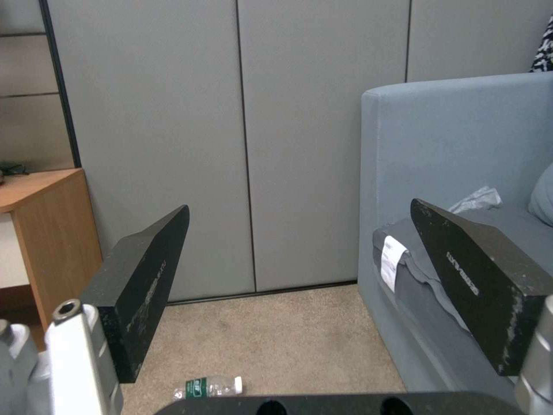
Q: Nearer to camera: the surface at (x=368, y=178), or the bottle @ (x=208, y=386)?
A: Pretty sure it's the bottle @ (x=208, y=386).
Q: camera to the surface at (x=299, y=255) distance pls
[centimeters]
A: Roughly 97.5 cm from the viewpoint.
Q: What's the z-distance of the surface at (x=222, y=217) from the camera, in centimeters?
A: That's 89.7 cm.
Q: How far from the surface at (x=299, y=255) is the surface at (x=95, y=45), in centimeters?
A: About 74.7 cm.
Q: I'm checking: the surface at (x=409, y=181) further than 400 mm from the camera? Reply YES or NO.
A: YES
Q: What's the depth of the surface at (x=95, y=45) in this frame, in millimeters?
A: Maybe 709 mm.
